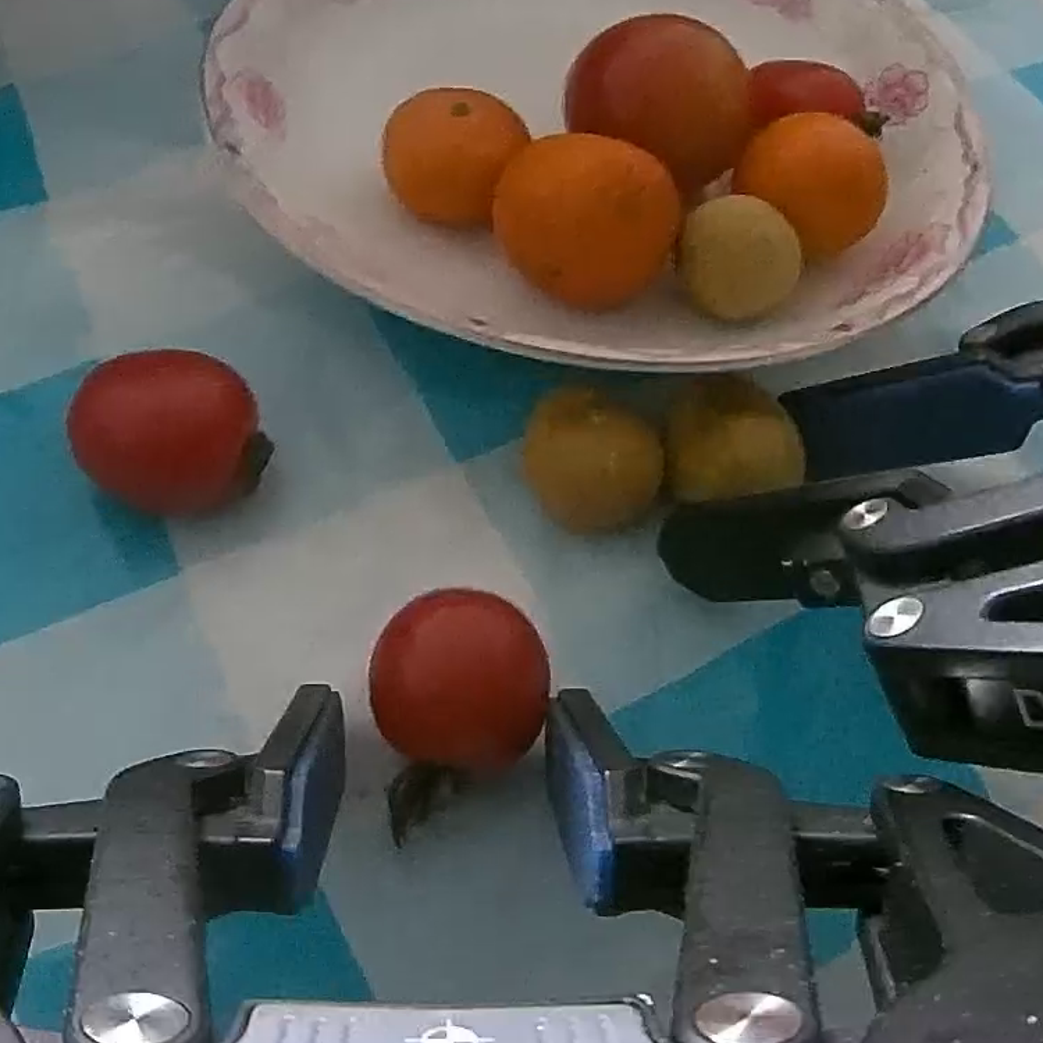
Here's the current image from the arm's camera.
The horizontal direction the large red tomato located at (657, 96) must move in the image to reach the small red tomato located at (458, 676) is left.
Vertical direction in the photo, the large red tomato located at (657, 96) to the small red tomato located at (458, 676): down.
